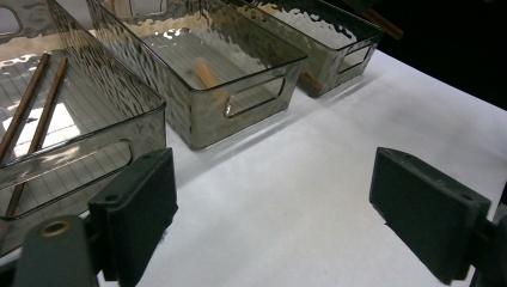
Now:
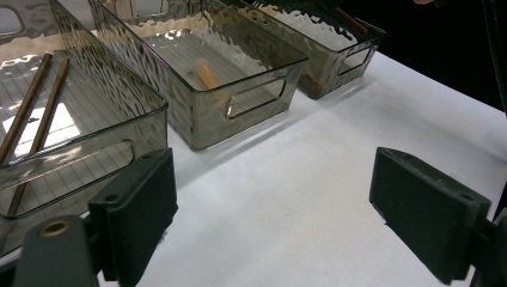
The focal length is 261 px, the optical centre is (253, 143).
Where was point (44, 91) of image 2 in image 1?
[43, 91]
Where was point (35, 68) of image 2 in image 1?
[33, 68]
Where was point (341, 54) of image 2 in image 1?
[341, 52]
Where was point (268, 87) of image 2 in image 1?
[267, 86]
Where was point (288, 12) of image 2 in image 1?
[287, 11]
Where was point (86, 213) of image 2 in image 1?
[85, 213]
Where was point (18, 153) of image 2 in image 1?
[17, 154]
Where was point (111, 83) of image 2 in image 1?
[110, 82]
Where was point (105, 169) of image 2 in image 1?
[104, 169]
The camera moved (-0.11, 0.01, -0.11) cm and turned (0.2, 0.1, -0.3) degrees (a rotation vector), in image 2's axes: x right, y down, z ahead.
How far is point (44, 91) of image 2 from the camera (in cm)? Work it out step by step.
In image 1: (43, 91)
Lens distortion: small
Corrected for the turn = (43, 91) rotated by (-0.2, -0.1, 0.3) degrees = (43, 91)
Disparity in x = 43 - 44 = -1 px, too small to triangulate
Depth ≈ 28.8 cm
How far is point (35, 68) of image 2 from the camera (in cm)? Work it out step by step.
In image 1: (33, 68)
Lens distortion: small
Corrected for the turn = (33, 68) rotated by (-0.2, -0.1, 0.3) degrees = (33, 68)
Disparity in x = 33 - 35 = -2 px, too small to triangulate
Depth ≈ 31.2 cm
